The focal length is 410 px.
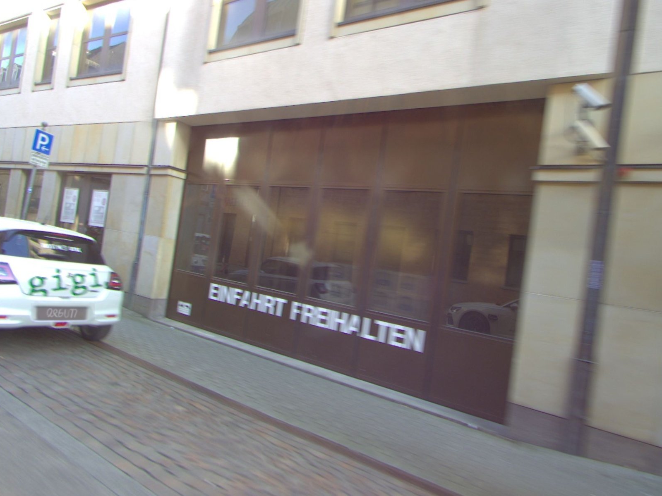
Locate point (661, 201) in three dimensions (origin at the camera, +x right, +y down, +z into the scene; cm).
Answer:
(343, -46, 410)

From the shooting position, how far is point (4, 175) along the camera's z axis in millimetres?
12900

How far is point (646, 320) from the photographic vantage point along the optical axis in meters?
4.05

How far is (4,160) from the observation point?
12445mm

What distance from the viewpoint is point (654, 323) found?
13.1 feet

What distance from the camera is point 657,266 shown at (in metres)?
4.07

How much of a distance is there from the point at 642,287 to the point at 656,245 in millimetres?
436

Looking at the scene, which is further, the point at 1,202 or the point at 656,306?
the point at 1,202

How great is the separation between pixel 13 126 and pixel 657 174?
15.3 metres

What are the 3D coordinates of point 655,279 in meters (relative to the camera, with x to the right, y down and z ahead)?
(3.34, 0.31, 4.06)

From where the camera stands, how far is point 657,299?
13.3 feet

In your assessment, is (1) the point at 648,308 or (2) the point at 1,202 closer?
(1) the point at 648,308

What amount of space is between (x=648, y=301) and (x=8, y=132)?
51.6 ft

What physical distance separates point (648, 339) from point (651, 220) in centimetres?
118

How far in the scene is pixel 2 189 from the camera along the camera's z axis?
1458 cm

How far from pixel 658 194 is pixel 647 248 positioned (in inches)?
21.6

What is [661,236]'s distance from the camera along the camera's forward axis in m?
4.06

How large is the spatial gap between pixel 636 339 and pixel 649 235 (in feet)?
3.47

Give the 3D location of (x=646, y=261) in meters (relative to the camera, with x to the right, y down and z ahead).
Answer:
(3.29, 0.14, 4.12)

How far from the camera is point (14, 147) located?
12.2 metres
